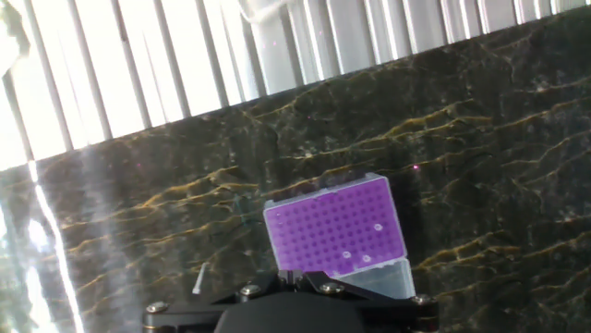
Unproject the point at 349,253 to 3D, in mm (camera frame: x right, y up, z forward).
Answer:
(49, -88, 401)

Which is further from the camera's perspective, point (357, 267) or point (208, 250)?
point (208, 250)

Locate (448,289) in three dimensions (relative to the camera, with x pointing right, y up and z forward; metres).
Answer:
(0.165, -0.140, 0.461)

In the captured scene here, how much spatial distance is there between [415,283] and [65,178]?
380mm

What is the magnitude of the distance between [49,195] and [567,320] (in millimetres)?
577

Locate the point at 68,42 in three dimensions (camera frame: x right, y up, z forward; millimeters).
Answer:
(-223, 117, 407)

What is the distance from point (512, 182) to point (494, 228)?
54 mm

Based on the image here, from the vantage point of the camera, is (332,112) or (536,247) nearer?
(332,112)

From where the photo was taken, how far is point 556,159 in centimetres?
45.7

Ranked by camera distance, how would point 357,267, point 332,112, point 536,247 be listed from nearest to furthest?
point 357,267, point 332,112, point 536,247

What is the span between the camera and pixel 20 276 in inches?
16.62

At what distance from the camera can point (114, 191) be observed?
1.385ft

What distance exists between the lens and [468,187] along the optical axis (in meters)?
0.452

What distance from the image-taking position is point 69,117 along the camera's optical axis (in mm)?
413

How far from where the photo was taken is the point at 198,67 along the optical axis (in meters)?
0.420

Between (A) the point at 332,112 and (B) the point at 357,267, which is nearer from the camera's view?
(B) the point at 357,267

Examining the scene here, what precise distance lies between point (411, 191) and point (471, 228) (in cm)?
8.0

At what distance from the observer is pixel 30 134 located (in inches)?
16.20

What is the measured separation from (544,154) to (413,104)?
15.6 centimetres

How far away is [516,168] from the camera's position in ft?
1.490

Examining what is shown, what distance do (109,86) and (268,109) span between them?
0.158 meters

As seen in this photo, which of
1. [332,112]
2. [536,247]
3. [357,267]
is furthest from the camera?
[536,247]

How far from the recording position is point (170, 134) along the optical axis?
0.421 meters
